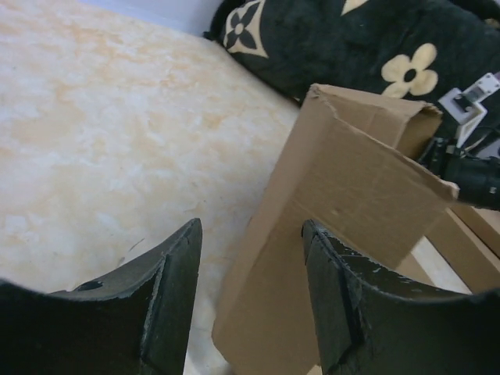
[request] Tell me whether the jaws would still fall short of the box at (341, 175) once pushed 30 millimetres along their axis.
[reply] no
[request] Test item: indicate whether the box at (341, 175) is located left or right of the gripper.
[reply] right
